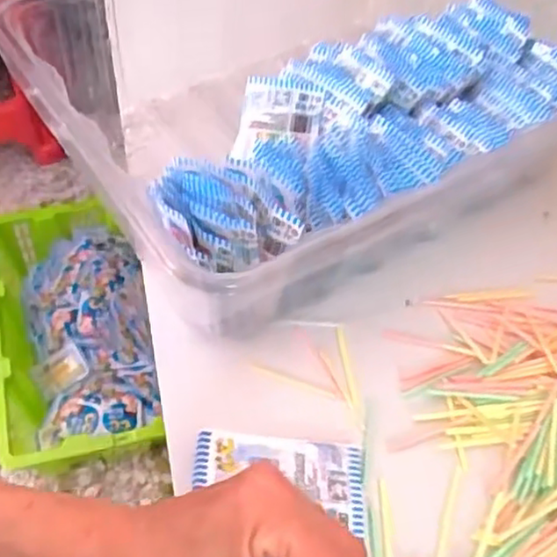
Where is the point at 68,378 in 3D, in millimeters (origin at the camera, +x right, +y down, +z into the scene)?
(-357, 169, 1093)

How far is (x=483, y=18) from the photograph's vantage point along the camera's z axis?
0.597 metres

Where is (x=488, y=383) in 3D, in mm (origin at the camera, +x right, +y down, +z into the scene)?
(148, 74, 485)

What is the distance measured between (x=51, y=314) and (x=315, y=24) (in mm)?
677

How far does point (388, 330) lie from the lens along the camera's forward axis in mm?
509

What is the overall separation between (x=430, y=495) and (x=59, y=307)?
83.0 cm

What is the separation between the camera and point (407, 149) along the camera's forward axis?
19.43 inches

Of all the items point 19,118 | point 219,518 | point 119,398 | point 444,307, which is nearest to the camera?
point 219,518

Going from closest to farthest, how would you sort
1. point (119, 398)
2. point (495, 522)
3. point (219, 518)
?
1. point (219, 518)
2. point (495, 522)
3. point (119, 398)

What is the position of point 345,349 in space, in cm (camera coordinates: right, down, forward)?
(4.9, 5.2, 49.7)

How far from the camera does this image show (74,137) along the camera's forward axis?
423mm

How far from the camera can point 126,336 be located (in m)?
1.112

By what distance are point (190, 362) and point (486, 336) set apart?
0.223m

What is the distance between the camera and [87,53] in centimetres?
56.3

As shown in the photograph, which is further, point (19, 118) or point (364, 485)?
point (19, 118)

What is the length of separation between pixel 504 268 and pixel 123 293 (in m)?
0.760

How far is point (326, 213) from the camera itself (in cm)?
45.0

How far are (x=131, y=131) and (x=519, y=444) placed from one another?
1.350 feet

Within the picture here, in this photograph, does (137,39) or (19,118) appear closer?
(137,39)

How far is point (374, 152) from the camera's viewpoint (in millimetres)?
484

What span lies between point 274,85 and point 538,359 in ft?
0.953

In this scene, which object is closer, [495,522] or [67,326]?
[495,522]

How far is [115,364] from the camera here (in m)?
1.084
